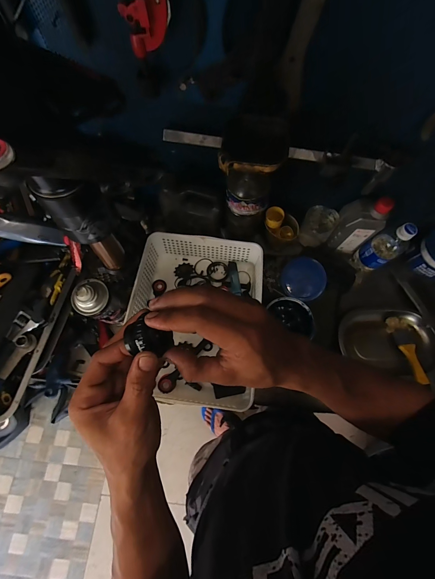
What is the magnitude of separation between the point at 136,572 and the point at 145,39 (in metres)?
0.583

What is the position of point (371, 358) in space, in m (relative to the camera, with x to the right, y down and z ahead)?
(0.337, 0.152, 0.599)

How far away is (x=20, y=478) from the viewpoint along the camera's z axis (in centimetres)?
122.2

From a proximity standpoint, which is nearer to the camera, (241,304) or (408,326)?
(241,304)

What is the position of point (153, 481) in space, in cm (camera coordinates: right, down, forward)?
(-6.6, 19.8, 28.2)

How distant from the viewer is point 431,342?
1.958 ft

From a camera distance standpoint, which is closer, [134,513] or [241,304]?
[241,304]

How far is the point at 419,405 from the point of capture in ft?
1.032

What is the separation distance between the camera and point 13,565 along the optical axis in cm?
111.5

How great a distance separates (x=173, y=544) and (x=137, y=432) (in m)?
0.192

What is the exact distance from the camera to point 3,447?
4.063 ft

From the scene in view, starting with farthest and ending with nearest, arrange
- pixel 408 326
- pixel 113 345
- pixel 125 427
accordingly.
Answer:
pixel 408 326 > pixel 113 345 > pixel 125 427

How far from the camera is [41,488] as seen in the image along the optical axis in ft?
3.894

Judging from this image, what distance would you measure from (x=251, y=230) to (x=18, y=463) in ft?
4.841

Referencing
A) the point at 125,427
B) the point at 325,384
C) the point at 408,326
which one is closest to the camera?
the point at 125,427

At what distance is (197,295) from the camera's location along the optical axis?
226 millimetres

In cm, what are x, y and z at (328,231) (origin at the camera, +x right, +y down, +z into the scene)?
(25.5, -13.2, 62.6)

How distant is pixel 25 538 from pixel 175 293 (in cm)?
156.6

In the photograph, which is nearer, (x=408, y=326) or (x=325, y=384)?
(x=325, y=384)

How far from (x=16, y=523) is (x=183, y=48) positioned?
1736 mm

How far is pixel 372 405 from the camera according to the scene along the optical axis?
30.7cm

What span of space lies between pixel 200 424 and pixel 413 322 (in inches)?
39.31

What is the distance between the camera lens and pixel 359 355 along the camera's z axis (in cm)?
60.5
